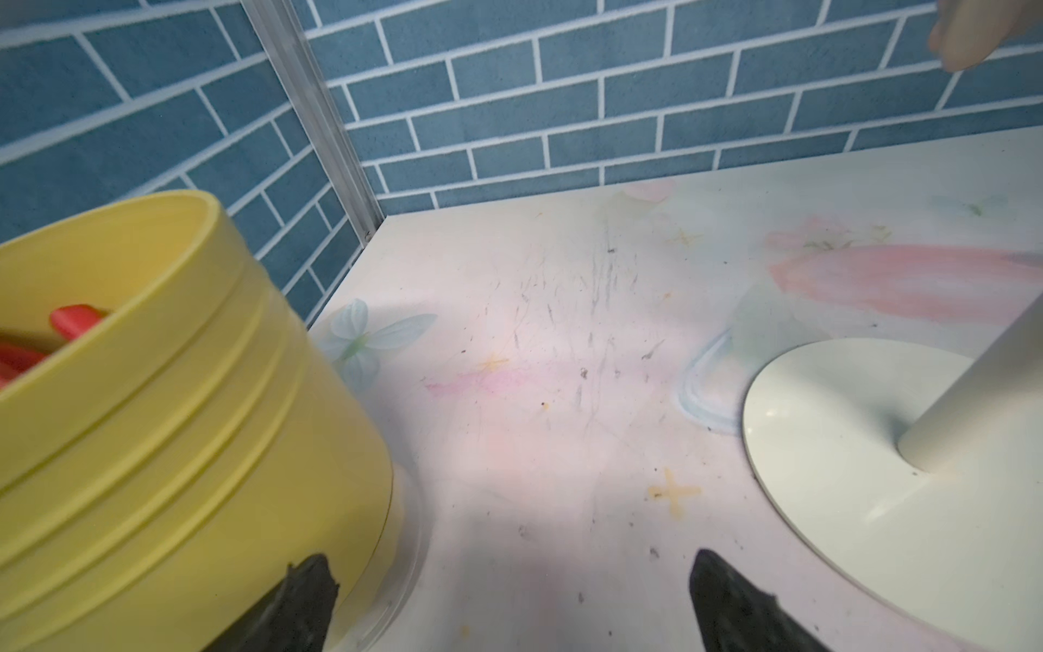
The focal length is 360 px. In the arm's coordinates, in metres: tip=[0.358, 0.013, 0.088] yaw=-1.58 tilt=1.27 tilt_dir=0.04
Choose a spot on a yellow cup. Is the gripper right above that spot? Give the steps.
Yellow cup: pixel (193, 451)
Going straight down, the gripper lands at: (544, 627)
Error right in the image ≈ -0.061 m
Error up in the image ≈ 0.008 m
Image right, in the arm's axes = (cos(yaw), sin(yaw)) = (cos(-1.58), sin(-1.58)) = (-0.009, -1.000)
Image up, in the arm's axes = (-sin(yaw), cos(yaw)) = (1.000, -0.009)
Move = error right × image right + error up × image up = -0.061 × (-0.009, -1.000) + 0.008 × (1.000, -0.009) = (0.009, 0.061) m
Target = tip + move = (0.358, 0.013) + (0.009, 0.061) = (0.367, 0.074) m
Length of the move = √(0.009² + 0.061²) = 0.062 m
Lined up (within 0.02 m)? 0.062 ≥ 0.02, so no
